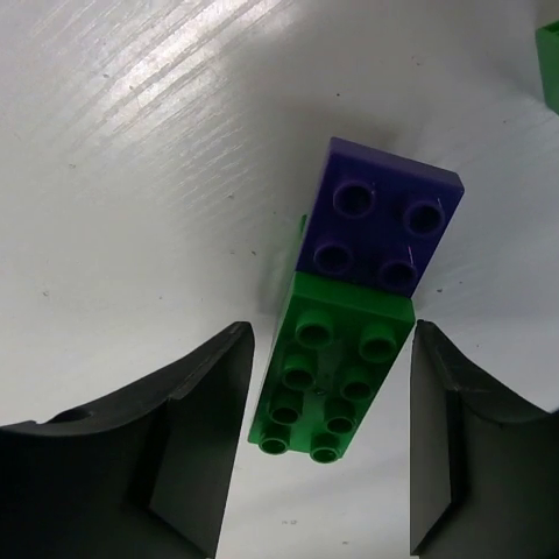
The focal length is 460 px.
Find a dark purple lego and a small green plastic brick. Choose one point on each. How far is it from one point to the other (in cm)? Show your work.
Dark purple lego: pixel (383, 210), depth: about 10.3 cm
Small green plastic brick: pixel (341, 334), depth: about 11.3 cm
Offset across the image: about 3.1 cm
Depth offset = 11.3 - 10.3 = 1.0 cm
Distance = sqrt(offset across the image^2 + depth offset^2) = sqrt(3.1^2 + 1.0^2) = 3.3 cm
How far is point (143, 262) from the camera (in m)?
0.148
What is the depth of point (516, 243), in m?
0.141
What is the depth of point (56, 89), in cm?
11.6
